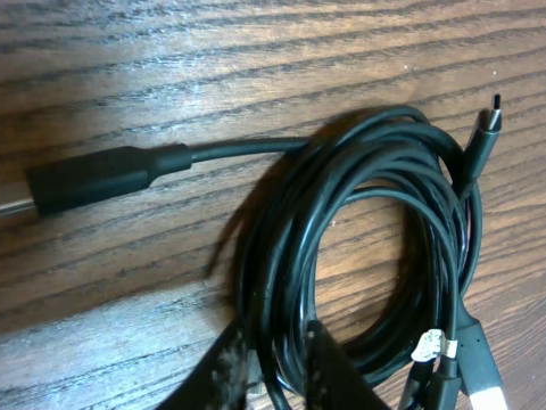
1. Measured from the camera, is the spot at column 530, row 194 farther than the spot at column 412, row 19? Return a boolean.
True
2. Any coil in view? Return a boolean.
True
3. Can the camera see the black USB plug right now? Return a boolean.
True
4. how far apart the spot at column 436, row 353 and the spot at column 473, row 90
4.2 in
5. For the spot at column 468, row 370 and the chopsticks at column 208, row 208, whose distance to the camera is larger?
Not in frame
